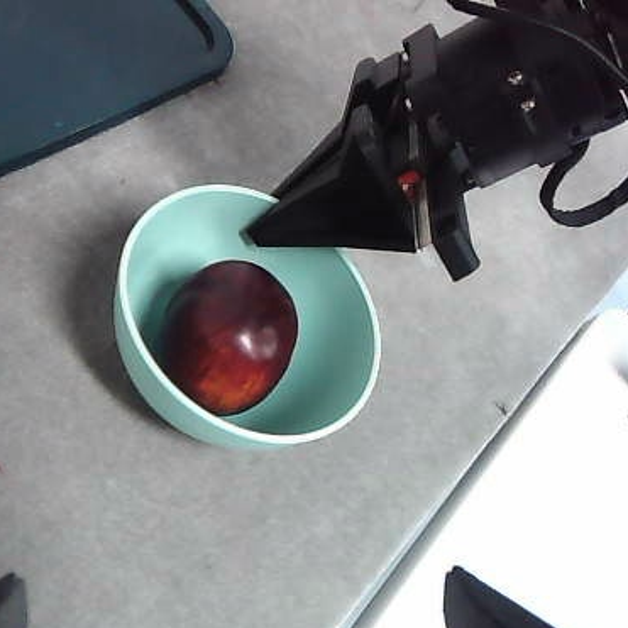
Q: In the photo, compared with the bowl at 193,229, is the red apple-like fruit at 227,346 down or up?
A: Down.
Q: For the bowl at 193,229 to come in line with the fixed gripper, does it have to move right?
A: Yes.
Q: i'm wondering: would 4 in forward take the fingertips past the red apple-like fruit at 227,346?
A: No.
